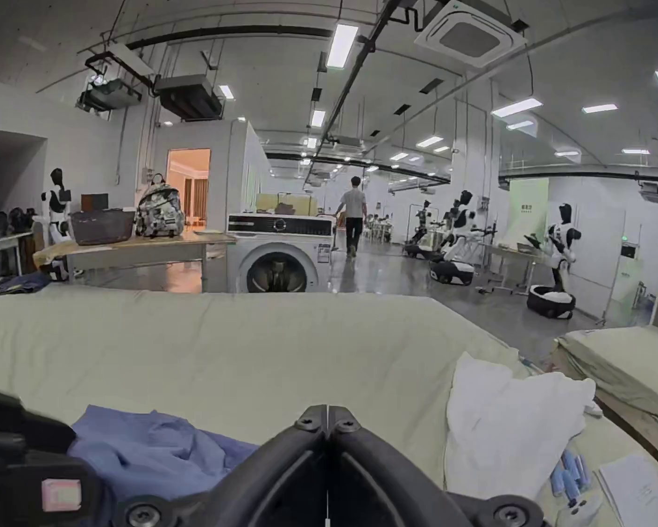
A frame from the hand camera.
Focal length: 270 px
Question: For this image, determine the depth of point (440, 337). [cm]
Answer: 67.5 cm.

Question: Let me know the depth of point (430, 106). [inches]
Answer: 243.9 in.

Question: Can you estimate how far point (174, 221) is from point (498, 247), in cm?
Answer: 460.5 cm.

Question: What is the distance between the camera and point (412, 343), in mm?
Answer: 633 mm.

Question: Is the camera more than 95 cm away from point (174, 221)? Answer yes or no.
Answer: Yes.

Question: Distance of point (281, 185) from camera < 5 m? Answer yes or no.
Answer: No.

